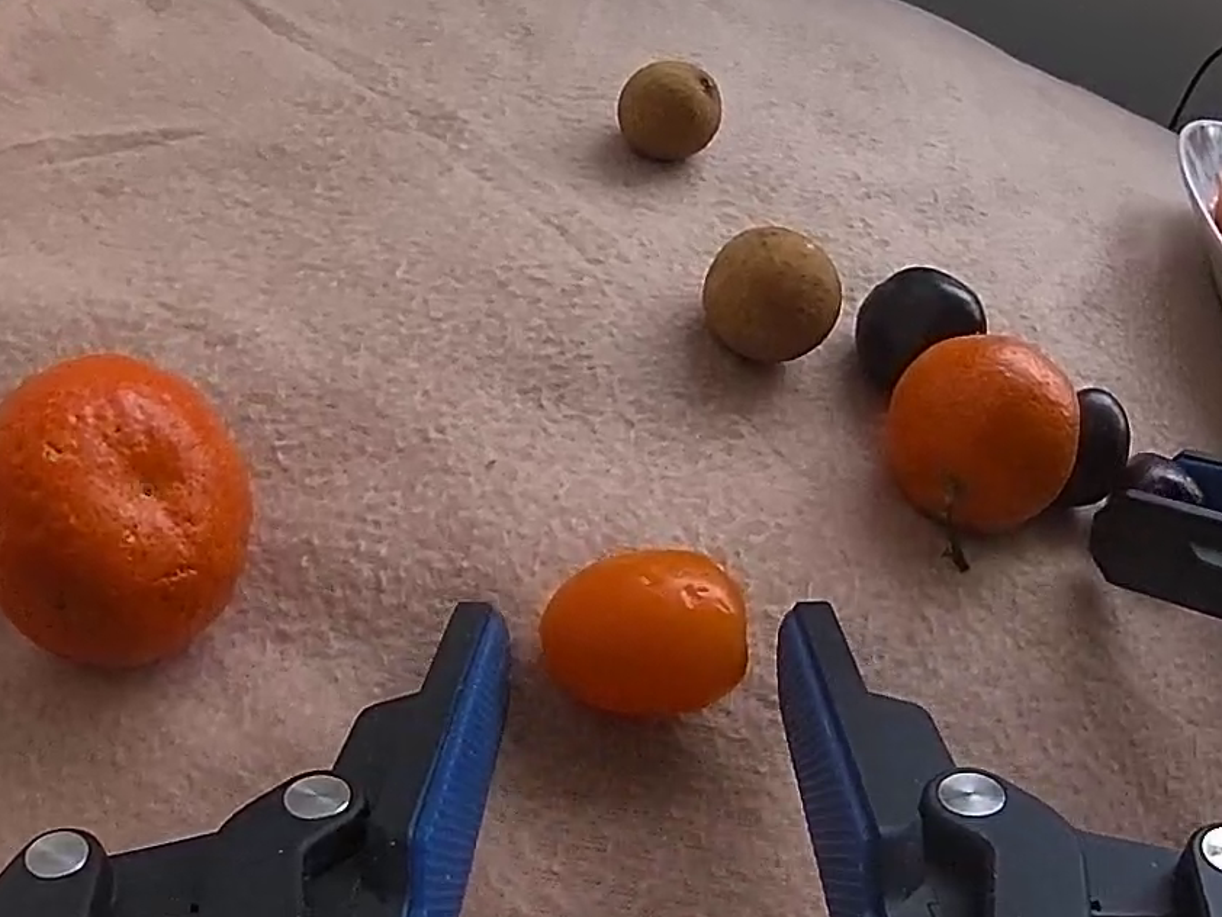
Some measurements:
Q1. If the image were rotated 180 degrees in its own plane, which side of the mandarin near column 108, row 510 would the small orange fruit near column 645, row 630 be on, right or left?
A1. left

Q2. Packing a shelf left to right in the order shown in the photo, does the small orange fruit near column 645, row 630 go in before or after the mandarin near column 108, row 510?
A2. after

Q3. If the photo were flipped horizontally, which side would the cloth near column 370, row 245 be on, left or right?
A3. right

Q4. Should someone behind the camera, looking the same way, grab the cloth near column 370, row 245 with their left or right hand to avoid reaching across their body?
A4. left

